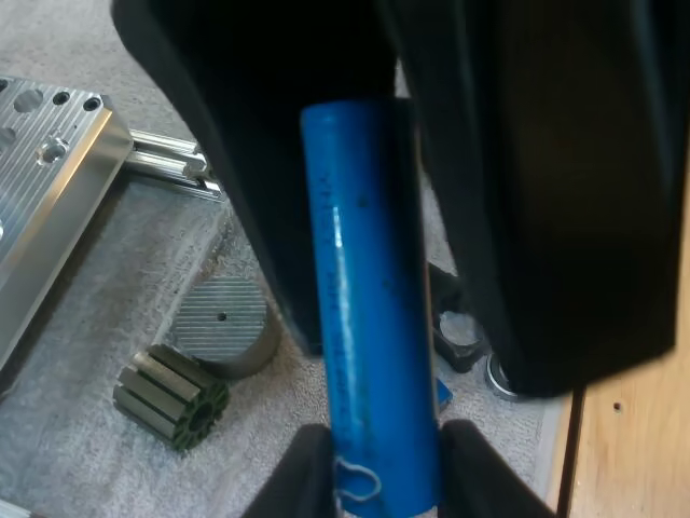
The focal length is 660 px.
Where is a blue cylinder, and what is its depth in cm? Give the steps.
Location: (372, 313)
Edge pixels: (321, 314), (427, 303)
Size in the image = √((427 − 321)² + (314 − 303)²) = 107 px
True size ≈ 1.3 cm
Distance = focal length × true size ÷ size in the image = 660 × 1.3 ÷ 107 = 8.0 cm
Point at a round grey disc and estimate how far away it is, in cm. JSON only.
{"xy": [221, 325], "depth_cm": 33.2}
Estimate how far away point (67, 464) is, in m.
0.335
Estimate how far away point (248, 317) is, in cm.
33.2
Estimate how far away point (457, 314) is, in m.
0.348
